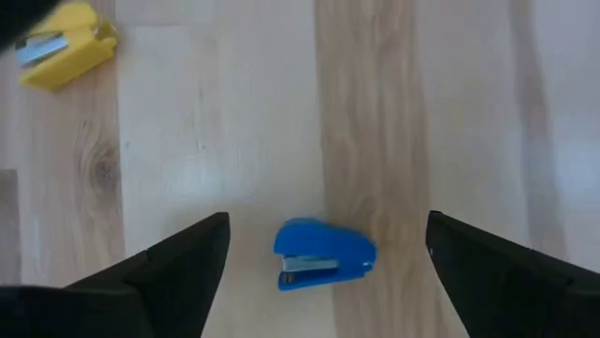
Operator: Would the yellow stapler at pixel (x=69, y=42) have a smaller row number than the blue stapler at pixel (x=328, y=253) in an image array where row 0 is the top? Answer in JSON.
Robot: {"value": "yes"}
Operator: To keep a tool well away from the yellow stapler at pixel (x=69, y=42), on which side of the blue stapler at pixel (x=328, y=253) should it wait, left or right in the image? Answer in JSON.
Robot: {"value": "right"}
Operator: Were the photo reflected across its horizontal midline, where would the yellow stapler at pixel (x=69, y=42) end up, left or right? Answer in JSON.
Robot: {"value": "left"}
